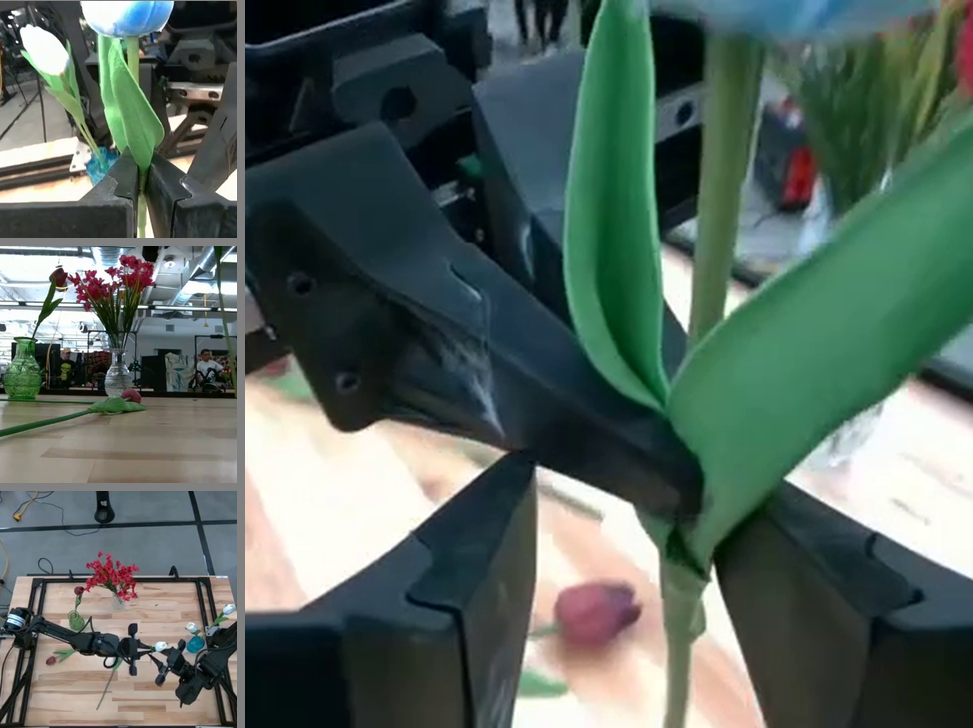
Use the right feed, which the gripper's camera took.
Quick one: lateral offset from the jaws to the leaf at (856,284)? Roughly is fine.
2 cm right

